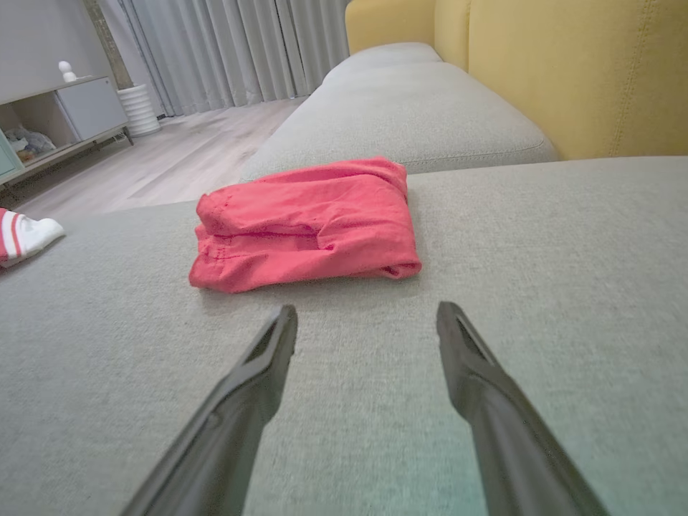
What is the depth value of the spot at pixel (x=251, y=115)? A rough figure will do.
3.1 m.
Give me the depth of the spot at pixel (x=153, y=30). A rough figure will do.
3.4 m.
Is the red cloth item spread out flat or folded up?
The red cloth item is folded up.
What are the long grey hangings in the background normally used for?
Covering windows
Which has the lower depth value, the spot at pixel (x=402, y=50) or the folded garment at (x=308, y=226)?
The folded garment at (x=308, y=226).
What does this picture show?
A gripper's two fingers point toward a folded red garment on a grey sofa with yellow back cushions, with a low cabinet and grey curtains in the background.
